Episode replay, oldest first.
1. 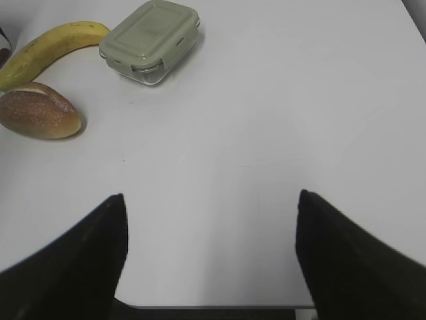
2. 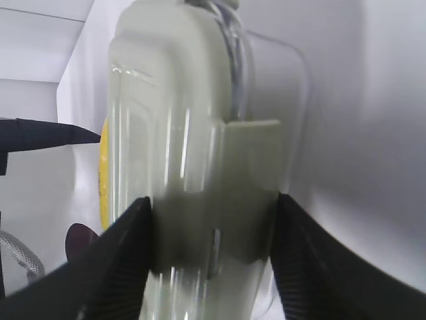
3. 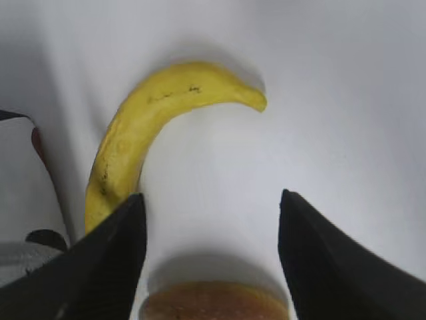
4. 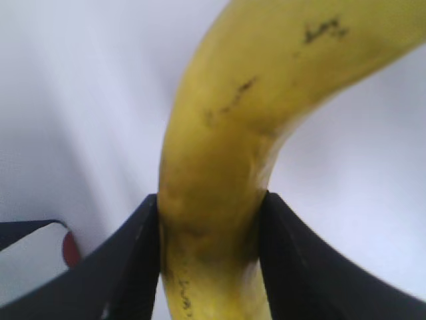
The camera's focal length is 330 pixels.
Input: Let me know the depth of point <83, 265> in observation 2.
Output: Around 3.0 inches.
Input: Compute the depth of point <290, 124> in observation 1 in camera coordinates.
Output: I'd say 16.7 inches.
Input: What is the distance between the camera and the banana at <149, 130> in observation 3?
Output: That's 9.0 inches.
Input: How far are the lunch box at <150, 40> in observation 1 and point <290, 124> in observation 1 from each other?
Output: That's roughly 8.8 inches.
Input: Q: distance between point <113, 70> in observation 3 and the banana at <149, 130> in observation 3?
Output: Straight line: 2.9 inches.
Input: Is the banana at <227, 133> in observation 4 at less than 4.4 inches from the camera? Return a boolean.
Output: true
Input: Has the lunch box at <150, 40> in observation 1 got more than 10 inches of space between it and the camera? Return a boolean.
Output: true
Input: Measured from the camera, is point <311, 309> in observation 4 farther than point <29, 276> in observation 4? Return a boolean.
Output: false
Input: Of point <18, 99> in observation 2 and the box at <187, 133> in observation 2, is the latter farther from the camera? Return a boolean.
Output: false
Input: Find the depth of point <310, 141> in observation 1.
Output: It's 16.0 inches away.
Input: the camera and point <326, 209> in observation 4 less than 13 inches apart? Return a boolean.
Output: true
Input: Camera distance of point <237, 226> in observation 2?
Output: The camera is 3.9 inches from point <237, 226> in observation 2.
